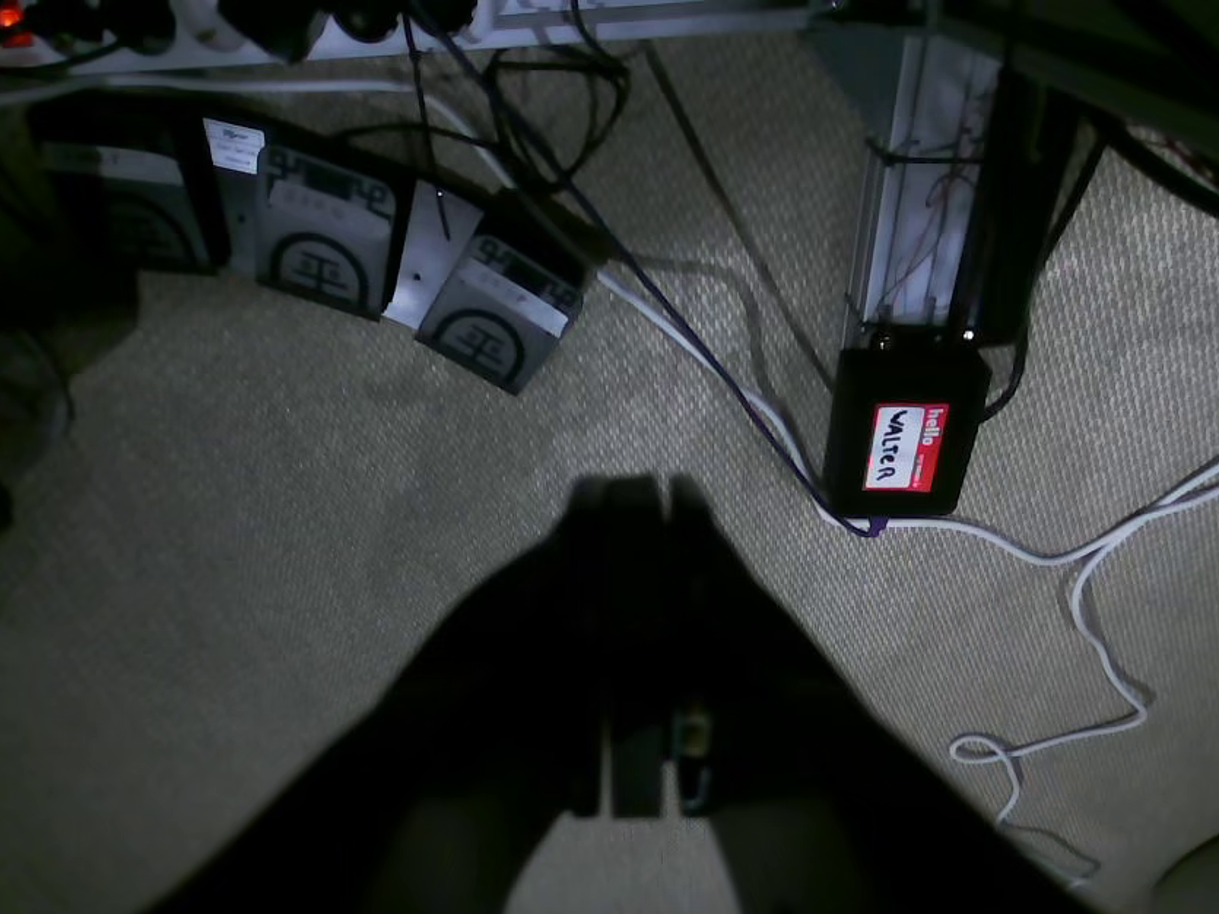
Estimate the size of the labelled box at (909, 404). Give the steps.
Real size ≈ 12.1 cm
Opposite edges: (894, 517), (919, 331)
Size in the image = √((919 − 894)² + (517 − 331)²) = 188 px
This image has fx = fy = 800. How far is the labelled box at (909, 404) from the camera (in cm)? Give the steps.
Depth = focal length × real size / size in the image = 800 × 12.1 / 188 = 51.5 cm
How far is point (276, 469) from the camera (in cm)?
56.4
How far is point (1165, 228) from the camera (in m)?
0.46
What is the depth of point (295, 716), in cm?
71.8
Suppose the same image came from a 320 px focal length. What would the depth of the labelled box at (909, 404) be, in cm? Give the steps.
Depth = focal length × real size / size in the image = 320 × 12.1 / 188 = 20.6 cm
